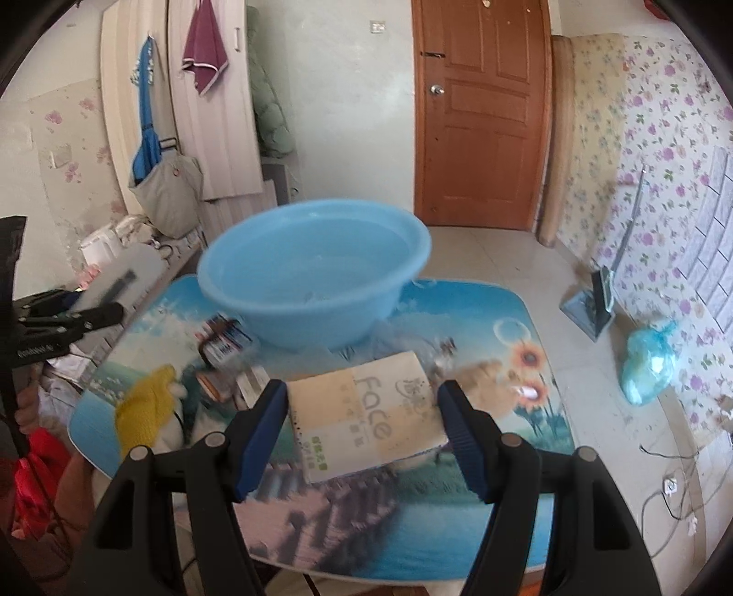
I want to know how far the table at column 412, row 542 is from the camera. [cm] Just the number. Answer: 14.0
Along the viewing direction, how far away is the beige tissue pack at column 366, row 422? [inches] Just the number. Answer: 3.8
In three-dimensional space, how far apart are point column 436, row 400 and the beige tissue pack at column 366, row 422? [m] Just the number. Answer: 0.029
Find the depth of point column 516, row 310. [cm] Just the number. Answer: 32.1
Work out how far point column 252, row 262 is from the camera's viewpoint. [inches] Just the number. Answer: 13.0
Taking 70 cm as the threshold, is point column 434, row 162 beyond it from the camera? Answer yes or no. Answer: yes
